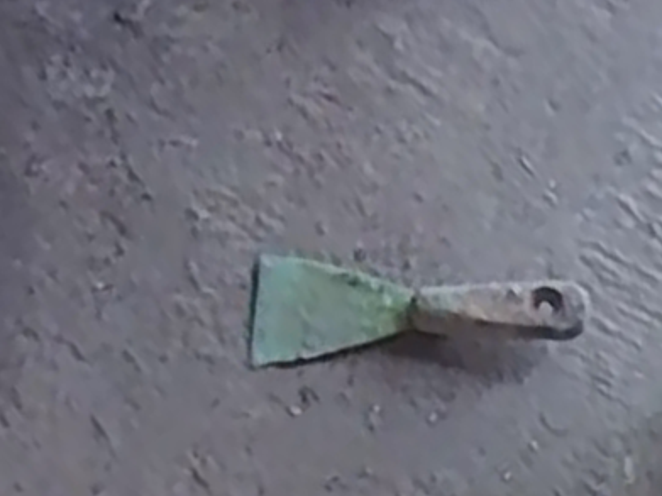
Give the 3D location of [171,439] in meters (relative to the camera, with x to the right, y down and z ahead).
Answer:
(-0.074, 0.090, 0.627)

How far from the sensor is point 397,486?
2.016ft

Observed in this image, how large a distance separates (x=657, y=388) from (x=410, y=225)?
14.7cm

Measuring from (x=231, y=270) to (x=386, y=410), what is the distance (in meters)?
0.106

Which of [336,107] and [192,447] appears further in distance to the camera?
[336,107]

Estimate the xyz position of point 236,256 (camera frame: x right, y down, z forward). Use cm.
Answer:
(-4.7, 0.4, 66.5)

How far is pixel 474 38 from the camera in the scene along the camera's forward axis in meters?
0.723

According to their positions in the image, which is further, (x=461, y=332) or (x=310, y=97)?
(x=310, y=97)

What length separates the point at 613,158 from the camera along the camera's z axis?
686 millimetres

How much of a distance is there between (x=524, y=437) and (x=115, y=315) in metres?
0.208

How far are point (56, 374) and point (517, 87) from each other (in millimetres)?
282

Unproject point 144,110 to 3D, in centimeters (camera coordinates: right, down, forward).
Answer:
(-9.9, -7.3, 71.7)

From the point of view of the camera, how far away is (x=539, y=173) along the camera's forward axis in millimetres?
683

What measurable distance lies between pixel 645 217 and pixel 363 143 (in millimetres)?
152

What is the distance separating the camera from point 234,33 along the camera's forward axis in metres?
0.734

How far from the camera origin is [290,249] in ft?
2.183

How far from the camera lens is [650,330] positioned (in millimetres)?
647

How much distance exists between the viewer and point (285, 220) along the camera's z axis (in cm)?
67.4

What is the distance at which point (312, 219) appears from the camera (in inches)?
26.52

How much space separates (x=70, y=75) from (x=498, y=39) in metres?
0.235
